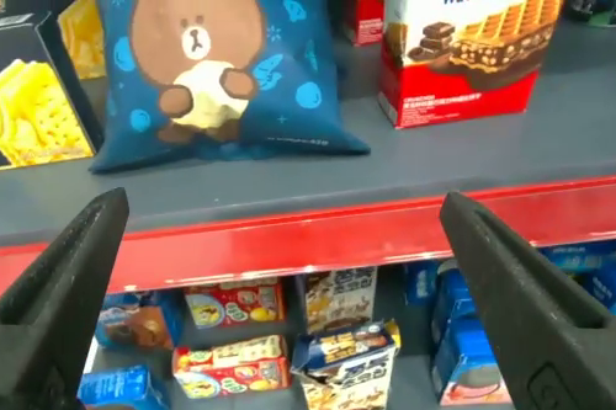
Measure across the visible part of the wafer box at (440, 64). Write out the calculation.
True size ≈ 10.4 cm
Edges: (383, 64), (540, 64)
Apparent size = 540 − 383 = 157 px
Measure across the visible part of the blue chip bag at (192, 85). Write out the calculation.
True size ≈ 14.6 cm
Edges: (110, 85), (336, 85)
Apparent size = 336 − 110 = 226 px
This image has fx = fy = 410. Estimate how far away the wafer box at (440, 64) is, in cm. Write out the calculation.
Depth = focal length × true size / apparent size = 410 × 10.4 / 157 = 27.2 cm
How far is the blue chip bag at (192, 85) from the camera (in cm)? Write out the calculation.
Depth = focal length × true size / apparent size = 410 × 14.6 / 226 = 26.5 cm
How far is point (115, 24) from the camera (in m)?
0.249
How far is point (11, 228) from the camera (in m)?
0.276
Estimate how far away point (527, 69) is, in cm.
28.5
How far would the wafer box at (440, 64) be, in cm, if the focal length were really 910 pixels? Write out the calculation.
Depth = focal length × true size / apparent size = 910 × 10.4 / 157 = 60.3 cm
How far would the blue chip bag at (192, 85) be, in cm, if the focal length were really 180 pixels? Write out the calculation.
Depth = focal length × true size / apparent size = 180 × 14.6 / 226 = 11.6 cm
